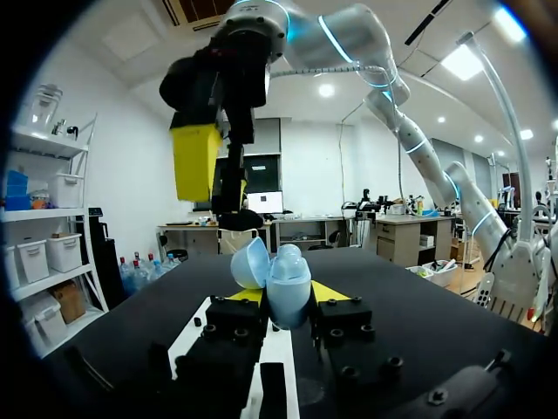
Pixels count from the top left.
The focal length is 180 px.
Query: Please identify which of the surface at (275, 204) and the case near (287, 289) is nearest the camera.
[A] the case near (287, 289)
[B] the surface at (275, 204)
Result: A
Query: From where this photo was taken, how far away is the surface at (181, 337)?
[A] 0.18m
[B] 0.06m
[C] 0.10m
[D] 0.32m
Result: A
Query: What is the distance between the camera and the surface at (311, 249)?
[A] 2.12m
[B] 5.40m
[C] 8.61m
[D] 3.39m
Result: A
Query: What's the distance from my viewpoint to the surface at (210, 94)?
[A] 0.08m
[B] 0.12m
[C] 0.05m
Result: A
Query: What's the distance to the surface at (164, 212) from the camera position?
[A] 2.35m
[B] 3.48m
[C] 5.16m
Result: A
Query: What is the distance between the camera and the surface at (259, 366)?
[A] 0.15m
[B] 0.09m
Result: A
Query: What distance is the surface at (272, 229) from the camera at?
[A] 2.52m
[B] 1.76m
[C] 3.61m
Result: A
